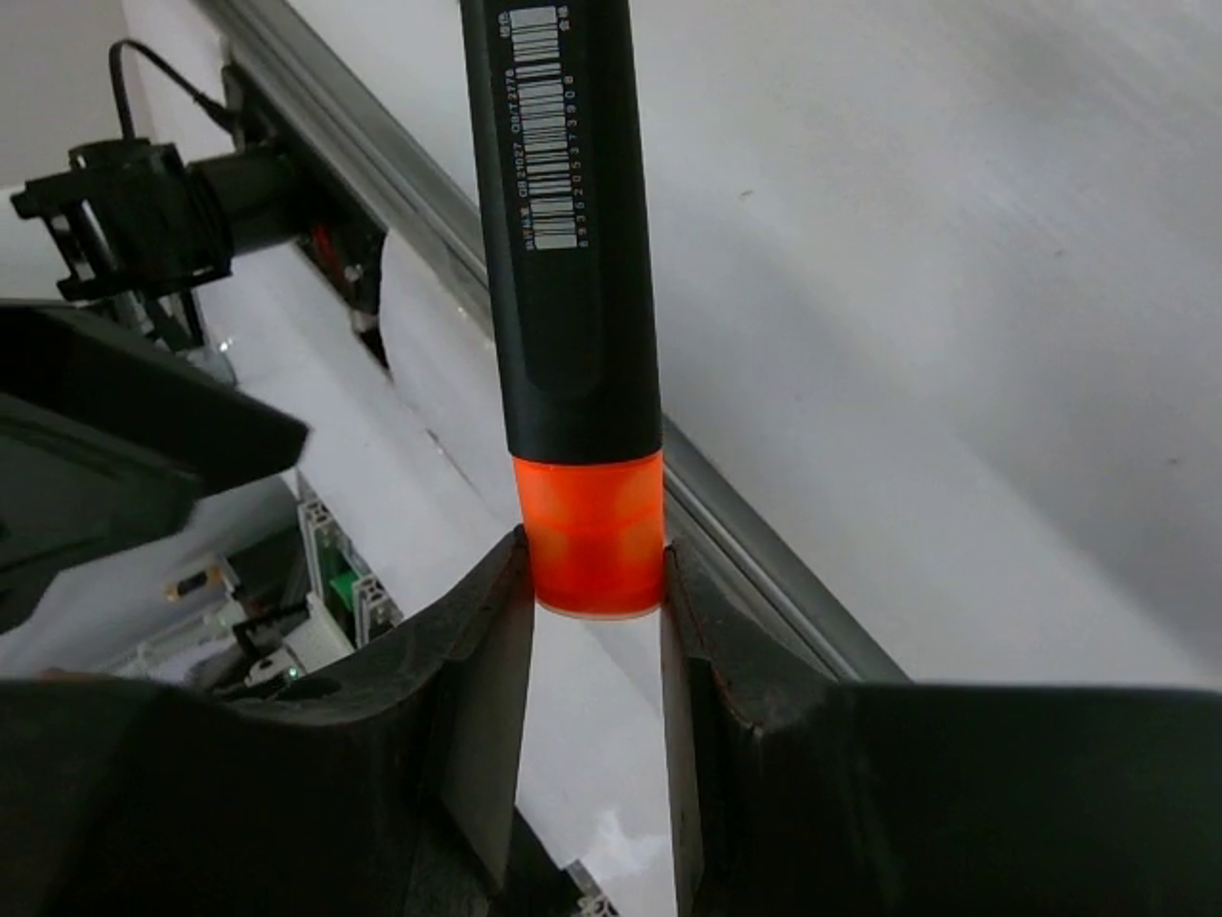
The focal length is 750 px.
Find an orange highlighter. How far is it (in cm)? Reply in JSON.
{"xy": [548, 67], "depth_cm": 10.5}
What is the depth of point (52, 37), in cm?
60.6
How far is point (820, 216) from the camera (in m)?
0.232
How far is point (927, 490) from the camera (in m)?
0.247
